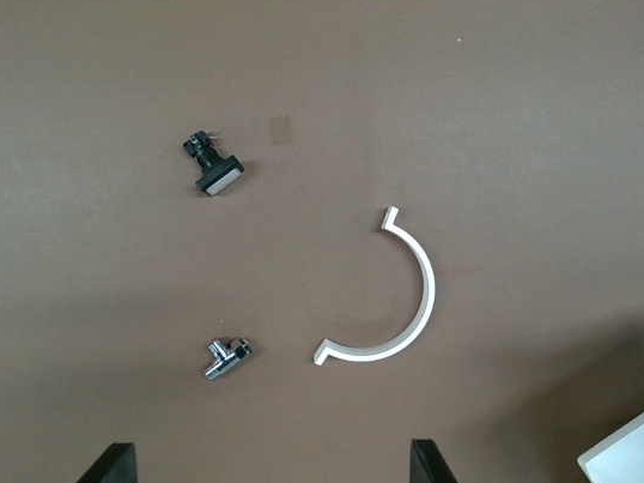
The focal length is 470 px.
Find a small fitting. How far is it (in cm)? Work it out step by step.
Pixel: (226, 356)
Edge pixels: (213, 341), (233, 367)
Size in the image = √((233 − 213)² + (367 − 341)²) = 33 px
Actual size ≈ 3.8 cm
Distance = focal length × actual size / size in the image = 470 × 3.8 / 33 = 54.1 cm
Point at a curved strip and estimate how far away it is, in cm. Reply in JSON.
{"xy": [430, 293], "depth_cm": 51.6}
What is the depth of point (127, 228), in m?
0.520
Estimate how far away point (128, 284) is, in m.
0.529
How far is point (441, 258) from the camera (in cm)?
52.8
